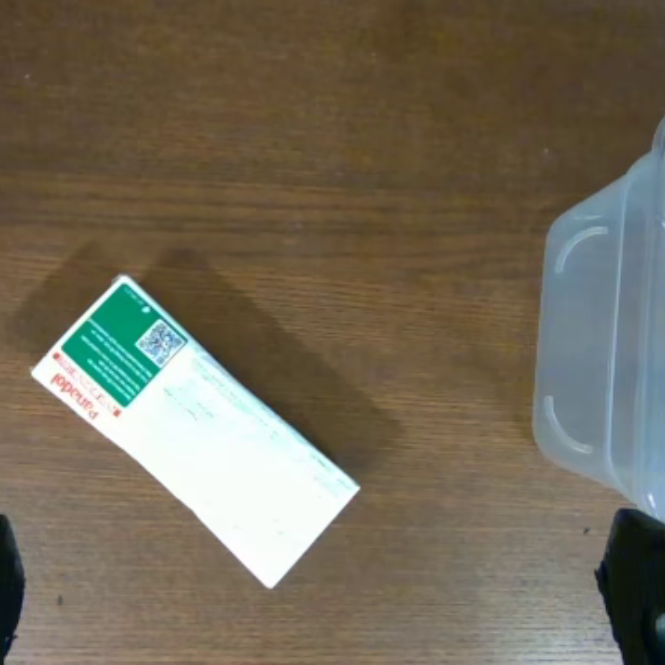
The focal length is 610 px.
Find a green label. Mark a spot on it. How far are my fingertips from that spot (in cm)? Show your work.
Where the fingertips would meet: at (312, 545), depth: about 9.5 cm
Green label: at (127, 340), depth: about 22.3 cm
Ahead = object depth - fingertip depth = 22.3 - 9.5 = 12.8 cm
Right of the fingertips: about -7.0 cm
Down from the fingertips: about -3.1 cm
Distance = sqrt(ahead^2 + right^2 + down^2) = sqrt(12.8^2 + (-7.0)^2 + (-3.1)^2) = 14.9 cm
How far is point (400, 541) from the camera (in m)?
0.256
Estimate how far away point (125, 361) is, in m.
0.222
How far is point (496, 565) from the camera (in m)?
0.258
